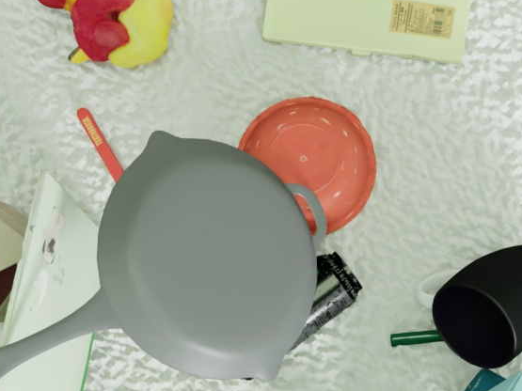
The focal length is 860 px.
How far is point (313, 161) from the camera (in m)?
0.749
